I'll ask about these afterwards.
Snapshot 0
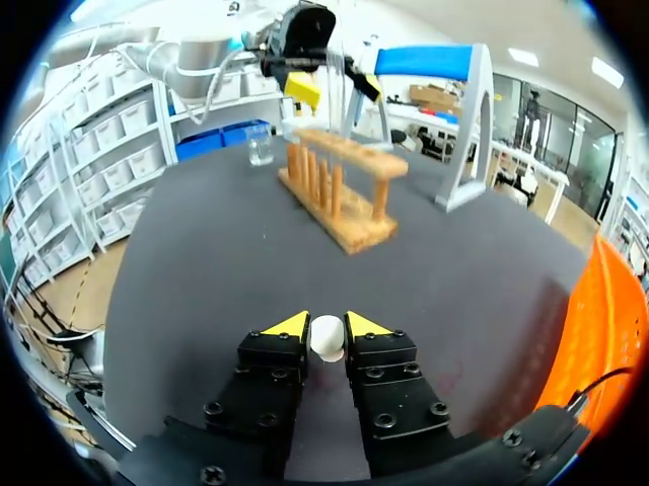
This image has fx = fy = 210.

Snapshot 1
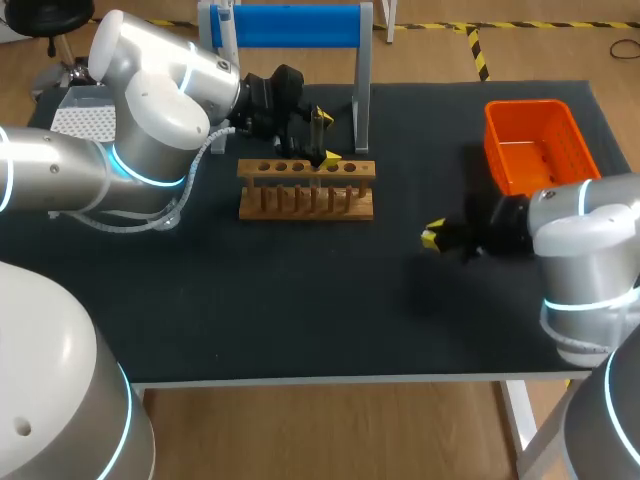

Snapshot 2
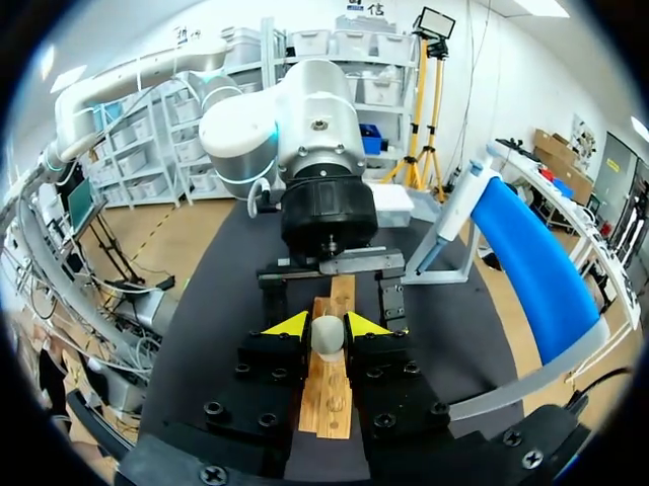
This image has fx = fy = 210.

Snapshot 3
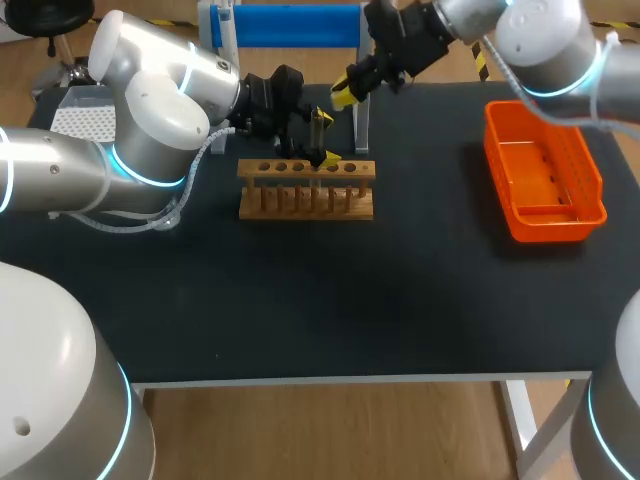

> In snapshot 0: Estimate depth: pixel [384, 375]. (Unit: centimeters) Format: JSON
{"estimate_cm": 7.3}
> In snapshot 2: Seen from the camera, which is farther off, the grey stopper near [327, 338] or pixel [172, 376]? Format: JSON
{"estimate": "pixel [172, 376]"}
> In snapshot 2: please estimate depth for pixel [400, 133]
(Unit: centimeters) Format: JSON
{"estimate_cm": 194.6}
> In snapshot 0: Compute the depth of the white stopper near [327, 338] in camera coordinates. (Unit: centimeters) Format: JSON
{"estimate_cm": 11.2}
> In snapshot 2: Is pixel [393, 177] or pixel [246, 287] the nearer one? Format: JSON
{"estimate": "pixel [246, 287]"}
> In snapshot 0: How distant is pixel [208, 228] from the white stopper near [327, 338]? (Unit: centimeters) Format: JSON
{"estimate_cm": 23.8}
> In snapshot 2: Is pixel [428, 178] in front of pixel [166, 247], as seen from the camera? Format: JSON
{"estimate": false}
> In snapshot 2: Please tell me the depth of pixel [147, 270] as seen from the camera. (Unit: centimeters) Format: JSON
{"estimate_cm": 138.5}
